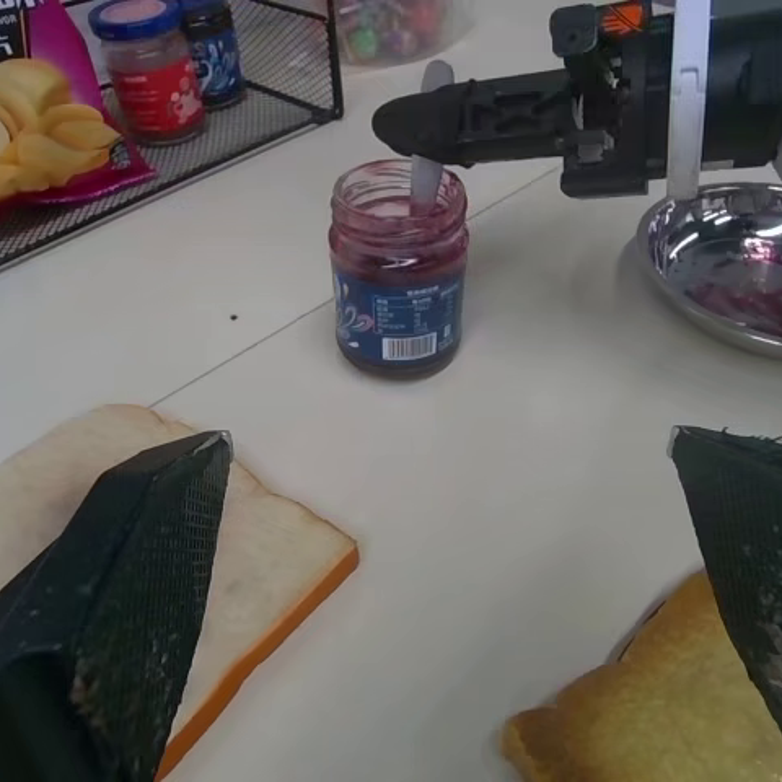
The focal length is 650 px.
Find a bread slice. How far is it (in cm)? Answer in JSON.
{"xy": [673, 712], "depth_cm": 17.3}
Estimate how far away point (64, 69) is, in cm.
35.0
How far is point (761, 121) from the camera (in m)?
0.207
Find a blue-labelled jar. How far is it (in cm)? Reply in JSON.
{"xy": [398, 261], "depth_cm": 24.6}
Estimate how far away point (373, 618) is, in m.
0.216
